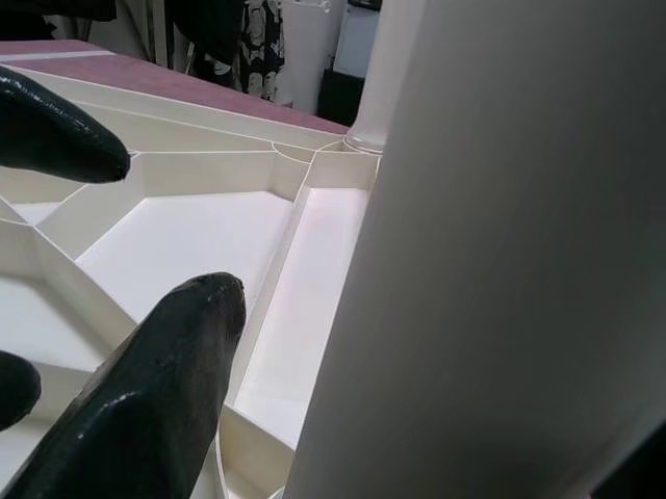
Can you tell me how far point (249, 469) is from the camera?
131mm

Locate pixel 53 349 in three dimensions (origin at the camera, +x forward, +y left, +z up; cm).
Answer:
(17.0, 11.7, -4.4)

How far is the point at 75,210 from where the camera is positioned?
215mm

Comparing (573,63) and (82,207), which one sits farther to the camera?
(82,207)

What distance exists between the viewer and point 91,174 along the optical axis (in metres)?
0.112

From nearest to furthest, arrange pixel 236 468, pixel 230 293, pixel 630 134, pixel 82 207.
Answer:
pixel 630 134
pixel 230 293
pixel 236 468
pixel 82 207

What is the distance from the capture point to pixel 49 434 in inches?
2.29

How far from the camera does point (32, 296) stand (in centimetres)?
19.1

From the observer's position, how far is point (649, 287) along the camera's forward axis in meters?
0.039

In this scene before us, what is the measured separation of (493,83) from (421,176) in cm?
1.2

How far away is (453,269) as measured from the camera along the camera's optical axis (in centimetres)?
4.7

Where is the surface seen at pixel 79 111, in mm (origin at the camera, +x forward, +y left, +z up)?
(115, 72, 36)

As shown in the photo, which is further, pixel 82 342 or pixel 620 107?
pixel 82 342

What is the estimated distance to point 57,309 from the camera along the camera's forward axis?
0.187m

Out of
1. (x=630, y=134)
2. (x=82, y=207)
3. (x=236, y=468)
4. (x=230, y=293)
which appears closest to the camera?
(x=630, y=134)

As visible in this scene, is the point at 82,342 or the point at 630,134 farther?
the point at 82,342

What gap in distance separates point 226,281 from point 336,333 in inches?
1.44

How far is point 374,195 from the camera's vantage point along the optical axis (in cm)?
5.6

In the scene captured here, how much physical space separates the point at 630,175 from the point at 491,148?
1.2 cm

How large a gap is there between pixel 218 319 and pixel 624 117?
70mm

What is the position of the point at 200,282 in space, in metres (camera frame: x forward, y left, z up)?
(0.087, 0.028, -0.008)

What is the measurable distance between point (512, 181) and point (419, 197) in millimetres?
11

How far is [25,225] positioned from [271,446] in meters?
0.153
